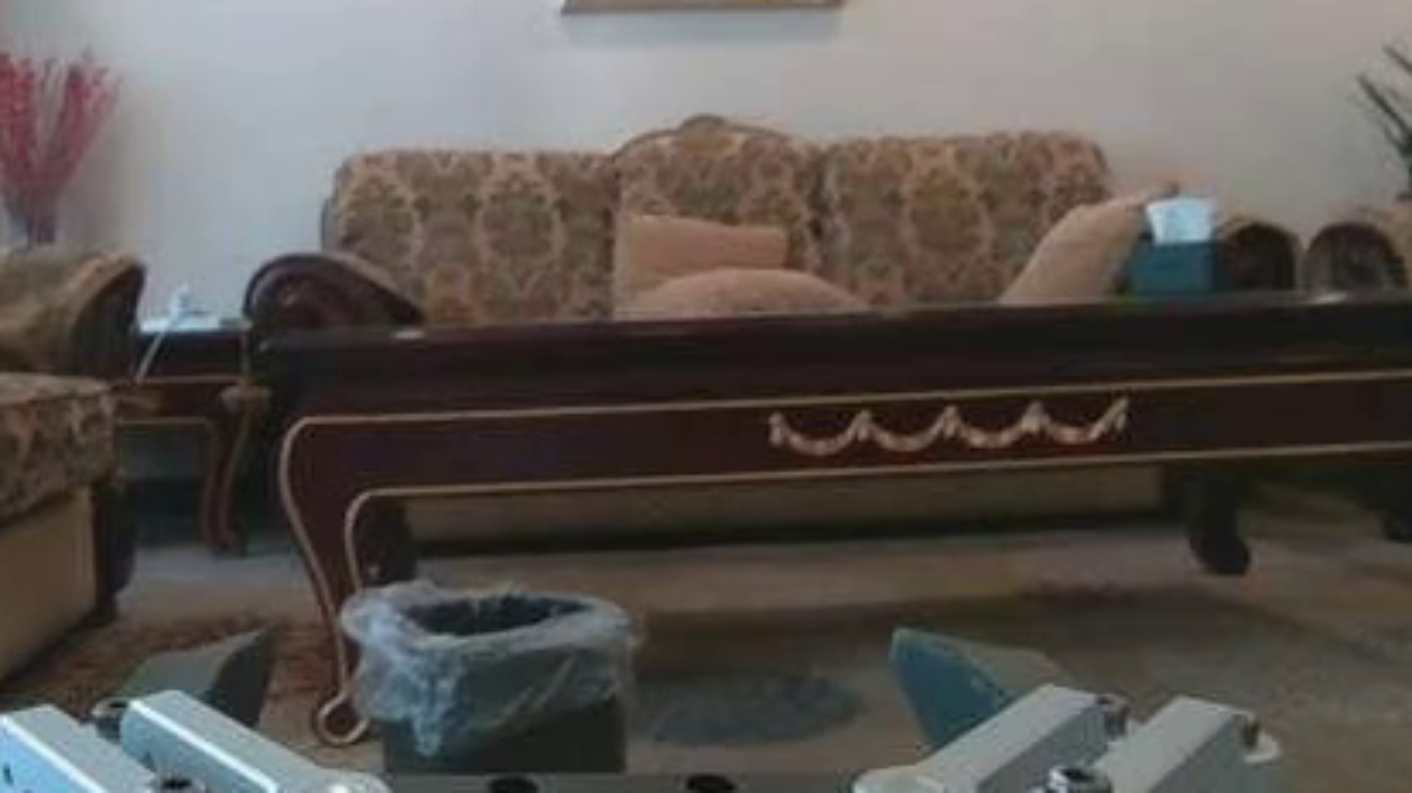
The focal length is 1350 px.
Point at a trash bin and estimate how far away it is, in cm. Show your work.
Position in the image: (490, 671)
Opposite edges: (357, 676), (630, 676)
Span in the image = 630 - 357 = 273 px
Actual span ≈ 23.3 cm
Depth = focal length × actual span / span in the image = 1350 × 23.3 / 273 = 115.2 cm
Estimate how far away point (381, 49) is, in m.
3.85
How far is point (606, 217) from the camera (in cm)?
357.0
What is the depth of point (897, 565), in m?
2.69
